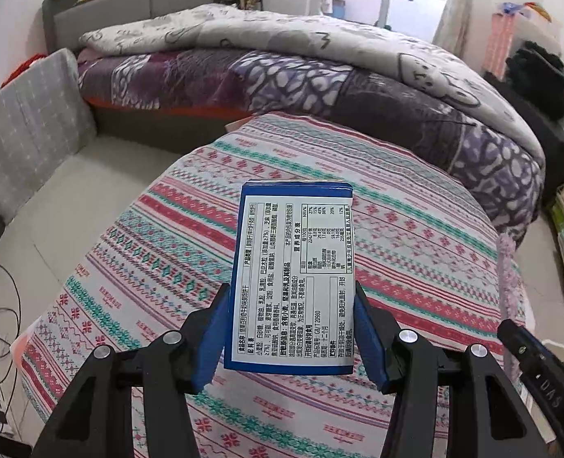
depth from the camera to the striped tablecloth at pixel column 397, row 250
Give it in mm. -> 288 mm
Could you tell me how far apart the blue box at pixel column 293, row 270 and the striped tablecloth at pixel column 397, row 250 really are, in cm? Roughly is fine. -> 22 cm
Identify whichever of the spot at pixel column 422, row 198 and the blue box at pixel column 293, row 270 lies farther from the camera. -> The spot at pixel column 422, row 198
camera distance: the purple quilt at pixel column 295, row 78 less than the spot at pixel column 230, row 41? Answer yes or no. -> Yes
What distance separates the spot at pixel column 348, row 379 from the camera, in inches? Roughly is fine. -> 8 in
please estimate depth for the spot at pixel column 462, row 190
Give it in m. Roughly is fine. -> 0.38 m
